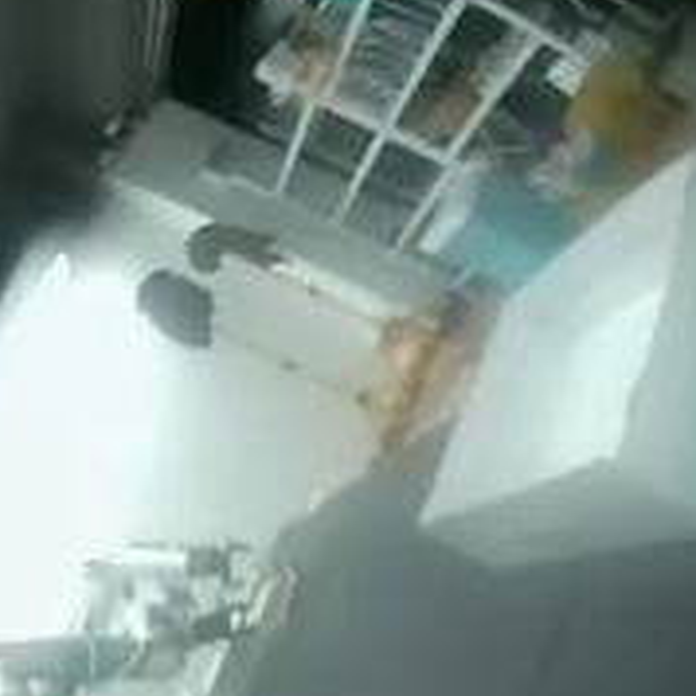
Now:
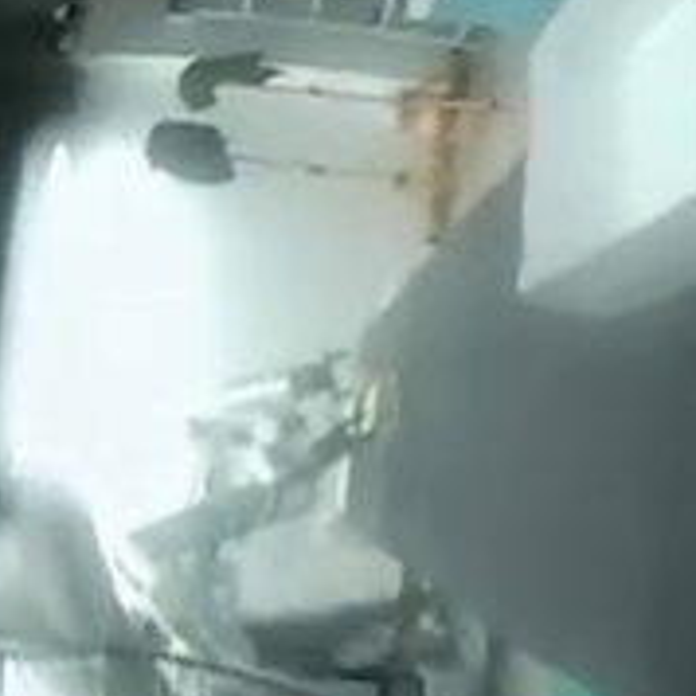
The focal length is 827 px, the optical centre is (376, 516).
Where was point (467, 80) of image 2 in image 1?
[455, 323]
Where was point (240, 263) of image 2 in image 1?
[188, 429]
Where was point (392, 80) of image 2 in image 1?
[386, 303]
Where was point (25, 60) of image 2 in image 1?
[63, 160]
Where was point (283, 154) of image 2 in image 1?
[263, 341]
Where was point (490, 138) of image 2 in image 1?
[457, 382]
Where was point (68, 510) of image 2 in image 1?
out of view
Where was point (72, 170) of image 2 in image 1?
[66, 281]
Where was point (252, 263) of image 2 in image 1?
[198, 433]
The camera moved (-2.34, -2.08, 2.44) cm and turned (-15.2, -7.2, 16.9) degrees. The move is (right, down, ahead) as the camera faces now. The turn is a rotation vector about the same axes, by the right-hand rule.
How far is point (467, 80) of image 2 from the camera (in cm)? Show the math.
Match in image 1: (455, 323)
Lens distortion: too large to triangulate
Estimated depth: about 450.8 cm
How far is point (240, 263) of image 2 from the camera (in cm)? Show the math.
Match in image 1: (188, 429)
Lens distortion: too large to triangulate
Estimated depth: about 443.7 cm
